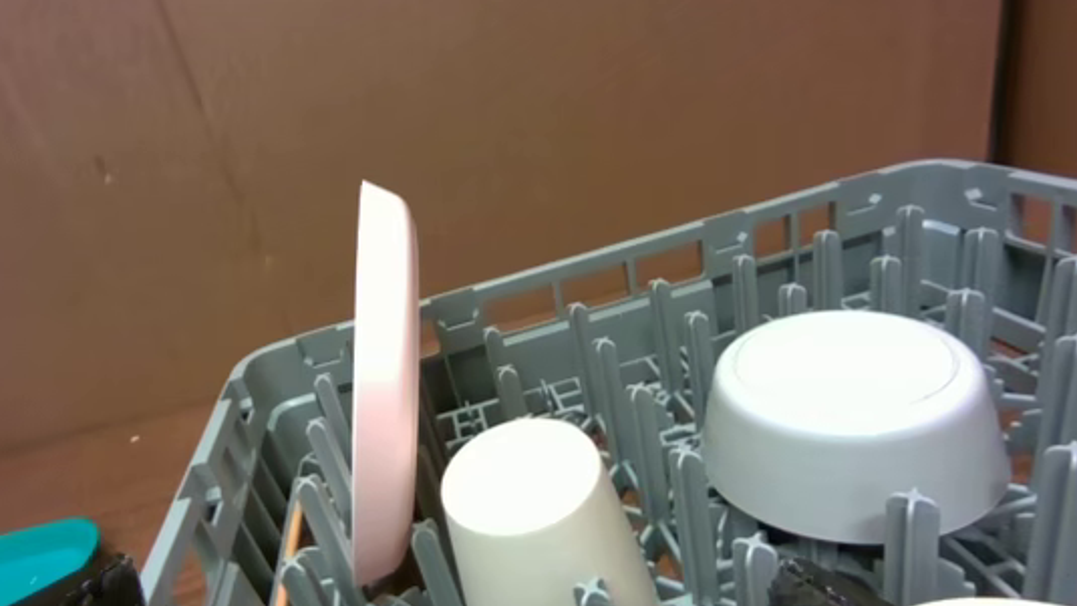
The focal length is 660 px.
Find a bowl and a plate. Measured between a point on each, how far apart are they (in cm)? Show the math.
Bowl: pixel (852, 425), depth ≈ 23.6 cm
Plate: pixel (387, 375), depth ≈ 22.7 cm
Difference in the image plane ≈ 16.9 cm
Depth difference = 23.6 − 22.7 = 0.9 cm
Straight-line distance = √(difference in the image plane² + depth difference²) = √(16.9² + 0.9²) = 16.9 cm
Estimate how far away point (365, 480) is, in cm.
22.8
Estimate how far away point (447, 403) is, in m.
0.467
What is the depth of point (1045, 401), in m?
0.305
